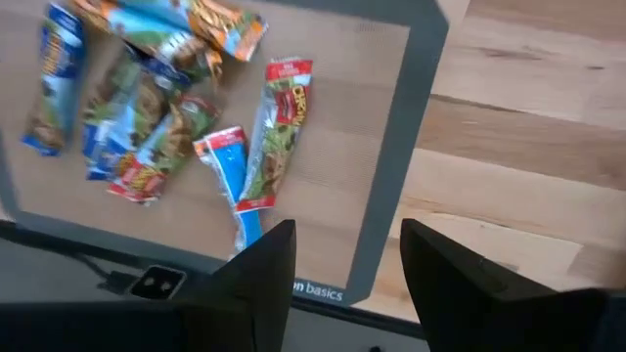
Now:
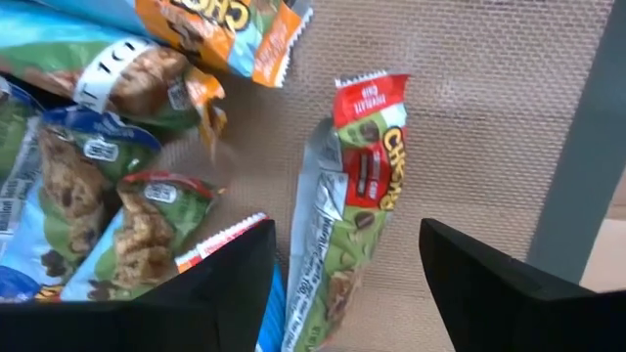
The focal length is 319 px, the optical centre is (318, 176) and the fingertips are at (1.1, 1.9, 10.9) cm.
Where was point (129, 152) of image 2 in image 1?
[175, 85]
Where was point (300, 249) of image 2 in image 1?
[255, 145]
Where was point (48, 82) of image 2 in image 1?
[146, 48]
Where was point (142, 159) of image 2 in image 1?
[181, 89]
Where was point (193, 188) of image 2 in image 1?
[205, 107]
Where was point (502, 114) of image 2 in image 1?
[360, 86]
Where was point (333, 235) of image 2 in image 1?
[268, 134]
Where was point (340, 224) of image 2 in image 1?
[271, 130]
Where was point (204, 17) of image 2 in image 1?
[215, 26]
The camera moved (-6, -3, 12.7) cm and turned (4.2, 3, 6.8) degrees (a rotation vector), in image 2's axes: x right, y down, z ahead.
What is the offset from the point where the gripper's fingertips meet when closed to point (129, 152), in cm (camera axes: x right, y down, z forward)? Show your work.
In image 1: (175, 85)
Lens distortion: small
Corrected for the turn = (175, 85) rotated by (-4.2, -3, -6.8) degrees = (148, 126)
Disparity in y = 126 - 152 = -26 px
Pixels from centre = 126 - 176 = -50 px
Depth = (focal length · move down - pixels from centre · move ahead) / disparity = (319 · (-3) - (-50) · 12.7) / (-26) = (-957 - (-635)) / (-26) = -322 / (-26) = 12.4 cm
Right of the camera = (x - centre x) · depth / focal length = (129 - 318) · 12.4 / 319 = -7.3 cm
Down from the camera = (y - centre y) · depth / focal length = (152 - 176) · 12.4 / 319 = -0.9 cm
From the fingertips = (right, down, depth) - fingertips = (-7.3, -0.9, 12.4) - (1.1, 1.9, 10.9) = (-8.4, -2.8, 1.5) cm
Between the fingers? no
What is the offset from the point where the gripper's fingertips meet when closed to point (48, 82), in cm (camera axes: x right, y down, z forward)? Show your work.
In image 1: (146, 48)
Lens distortion: small
Corrected for the turn = (146, 48) rotated by (-4.2, -3, -6.8) degrees = (116, 93)
Disparity in x = 116 - 48 = 68 px
Pixels from centre = 116 - 318 = -202 px
Depth = (focal length · move right - pixels from centre · move ahead) / disparity = (319 · (-6) - (-202) · 12.7) / 68 = (-1914 - (-2565.4)) / 68 = 651.4 / 68 = 9.6 cm
Right of the camera ≈ -8.3 cm
Down from the camera ≈ -2.9 cm
From the fingertips = (right, down, depth) - fingertips = (-8.3, -2.9, 9.6) - (1.1, 1.9, 10.9) = (-9.4, -4.8, -1.3) cm
Between the fingers? no
